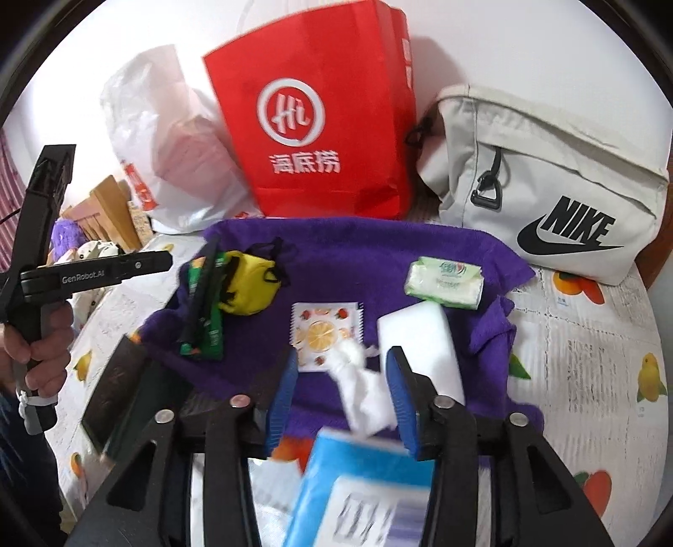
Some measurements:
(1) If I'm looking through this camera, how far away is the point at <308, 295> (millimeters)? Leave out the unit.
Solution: 261
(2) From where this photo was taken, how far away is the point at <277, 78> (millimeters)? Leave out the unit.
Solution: 205
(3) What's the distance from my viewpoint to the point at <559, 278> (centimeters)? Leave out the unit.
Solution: 22.5
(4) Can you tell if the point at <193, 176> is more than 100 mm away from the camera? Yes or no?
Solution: yes
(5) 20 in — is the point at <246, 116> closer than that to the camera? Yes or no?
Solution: yes
